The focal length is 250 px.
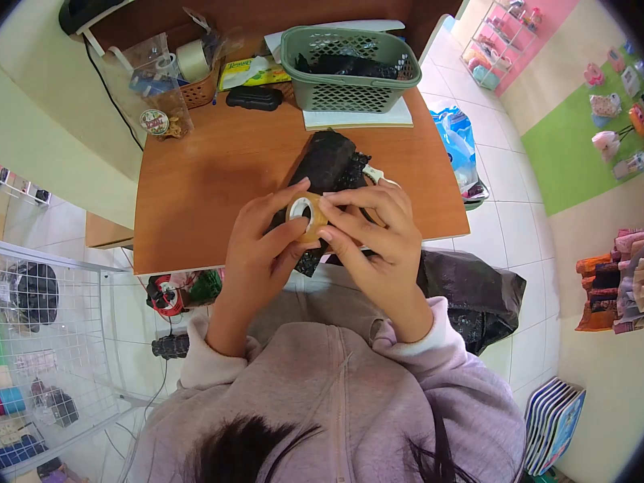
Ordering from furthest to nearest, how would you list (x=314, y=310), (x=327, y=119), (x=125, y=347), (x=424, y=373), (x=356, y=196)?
(x=125, y=347)
(x=314, y=310)
(x=327, y=119)
(x=424, y=373)
(x=356, y=196)

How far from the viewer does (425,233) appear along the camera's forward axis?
1.232ft

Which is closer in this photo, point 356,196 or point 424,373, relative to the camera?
point 356,196

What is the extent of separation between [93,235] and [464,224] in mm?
1064

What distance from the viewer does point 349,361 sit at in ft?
0.904

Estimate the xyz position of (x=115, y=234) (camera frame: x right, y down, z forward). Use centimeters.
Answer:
(-67.6, -2.9, 60.7)

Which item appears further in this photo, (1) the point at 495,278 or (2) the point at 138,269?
(1) the point at 495,278

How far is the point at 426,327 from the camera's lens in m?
0.267

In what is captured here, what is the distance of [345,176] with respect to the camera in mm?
379

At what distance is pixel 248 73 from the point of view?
40.4 cm

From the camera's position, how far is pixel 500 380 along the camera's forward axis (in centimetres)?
20.3

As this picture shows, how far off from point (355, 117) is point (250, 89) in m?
0.206

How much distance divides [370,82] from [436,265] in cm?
79.5

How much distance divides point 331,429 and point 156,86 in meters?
0.570

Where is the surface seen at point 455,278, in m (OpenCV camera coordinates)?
(0.549, 0.146, 0.904)

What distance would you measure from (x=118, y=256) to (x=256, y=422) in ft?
4.202

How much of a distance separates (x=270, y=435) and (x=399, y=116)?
527 mm

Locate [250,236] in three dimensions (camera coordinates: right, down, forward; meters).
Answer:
(-0.068, -0.005, 0.229)

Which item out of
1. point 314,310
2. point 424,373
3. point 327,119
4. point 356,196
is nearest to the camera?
point 356,196

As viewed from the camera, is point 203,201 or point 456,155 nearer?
point 203,201

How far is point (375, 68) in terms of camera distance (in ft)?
1.228

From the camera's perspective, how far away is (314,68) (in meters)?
0.390

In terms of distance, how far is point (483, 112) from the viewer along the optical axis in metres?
1.402
